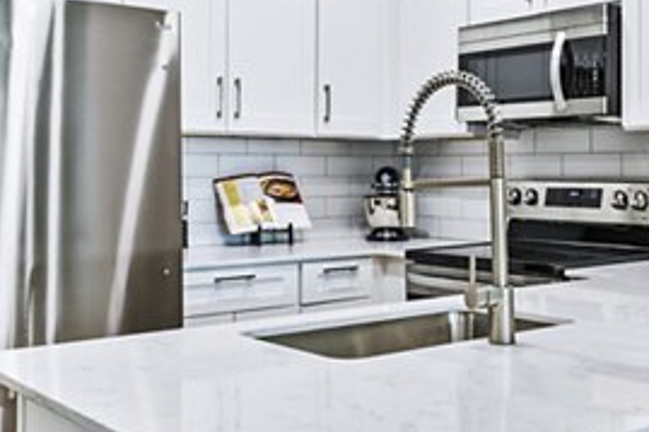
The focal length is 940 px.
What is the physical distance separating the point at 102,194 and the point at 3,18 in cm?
58

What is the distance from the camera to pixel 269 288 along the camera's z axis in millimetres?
3530

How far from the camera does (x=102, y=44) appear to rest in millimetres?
2869

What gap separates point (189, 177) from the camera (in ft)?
13.1

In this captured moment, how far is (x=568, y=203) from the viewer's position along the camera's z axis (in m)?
3.81

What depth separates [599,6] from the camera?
10.9 ft

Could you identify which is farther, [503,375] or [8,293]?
[8,293]

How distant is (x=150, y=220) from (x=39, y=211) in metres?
0.36

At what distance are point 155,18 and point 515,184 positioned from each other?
1.79 meters

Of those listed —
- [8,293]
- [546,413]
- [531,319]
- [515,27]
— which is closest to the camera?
[546,413]

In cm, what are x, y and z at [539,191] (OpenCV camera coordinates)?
(91, -10, 394)

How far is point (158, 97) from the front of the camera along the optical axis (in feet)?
9.81

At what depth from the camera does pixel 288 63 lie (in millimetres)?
3888

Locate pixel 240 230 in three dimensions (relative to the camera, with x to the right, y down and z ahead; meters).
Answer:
(-0.35, 0.06, 3.91)

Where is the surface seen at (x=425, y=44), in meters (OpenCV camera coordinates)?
(0.44, -0.74, 4.05)

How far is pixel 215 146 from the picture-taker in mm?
4060

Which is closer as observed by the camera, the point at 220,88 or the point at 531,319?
the point at 531,319

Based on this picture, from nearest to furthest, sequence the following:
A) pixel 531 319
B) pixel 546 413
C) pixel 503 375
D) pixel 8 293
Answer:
pixel 546 413 < pixel 503 375 < pixel 531 319 < pixel 8 293

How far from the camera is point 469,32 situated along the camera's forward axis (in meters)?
3.81

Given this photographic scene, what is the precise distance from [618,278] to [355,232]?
180cm

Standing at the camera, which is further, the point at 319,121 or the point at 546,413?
the point at 319,121

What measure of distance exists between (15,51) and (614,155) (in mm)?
2283

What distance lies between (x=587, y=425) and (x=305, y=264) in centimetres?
247
